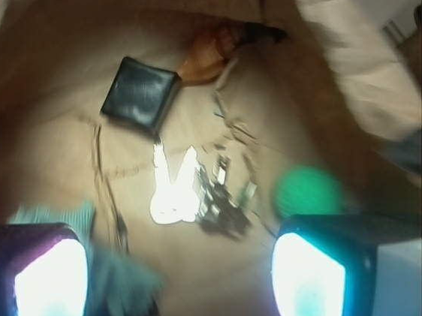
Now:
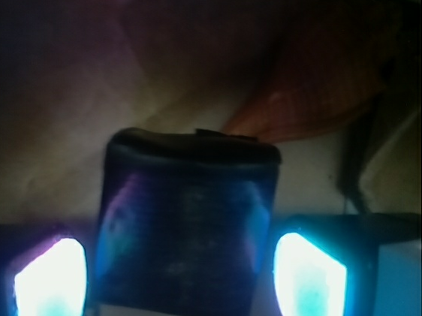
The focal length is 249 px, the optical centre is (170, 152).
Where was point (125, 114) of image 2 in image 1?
[131, 51]
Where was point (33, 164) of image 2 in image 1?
[88, 62]
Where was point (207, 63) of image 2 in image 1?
[170, 39]
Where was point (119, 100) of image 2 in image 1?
[131, 46]
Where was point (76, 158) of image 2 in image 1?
[107, 64]
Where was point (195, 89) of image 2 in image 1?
[163, 48]
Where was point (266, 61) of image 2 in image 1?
[195, 43]
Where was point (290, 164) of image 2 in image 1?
[195, 86]
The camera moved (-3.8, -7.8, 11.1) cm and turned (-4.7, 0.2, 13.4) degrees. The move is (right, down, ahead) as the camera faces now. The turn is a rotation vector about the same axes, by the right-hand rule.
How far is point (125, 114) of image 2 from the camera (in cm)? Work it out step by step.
In image 1: (131, 51)
Lens distortion: small
Corrected for the turn = (131, 51) rotated by (4.7, -0.2, -13.4) degrees = (103, 39)
Shift in y = 39 − 114 = -75 px
Pixels from centre = 39 − 152 = -113 px
Depth = (focal length × move down − pixels from centre × move ahead) ÷ shift = (249 × (-7.8) − (-113) × 11.1) ÷ (-75) = (-1942.2 − (-1254.3)) ÷ (-75) = -687.9 ÷ (-75) = 9.2 cm
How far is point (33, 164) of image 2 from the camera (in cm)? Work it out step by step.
In image 1: (88, 62)
Lens distortion: small
Corrected for the turn = (88, 62) rotated by (4.7, -0.2, -13.4) degrees = (63, 61)
Shift in y = 61 − 164 = -103 px
Pixels from centre = 61 − 152 = -91 px
Depth = (focal length × move down − pixels from centre × move ahead) ÷ shift = (249 × (-7.8) − (-91) × 11.1) ÷ (-103) = (-1942.2 − (-1010.1)) ÷ (-103) = -932.1 ÷ (-103) = 9.0 cm
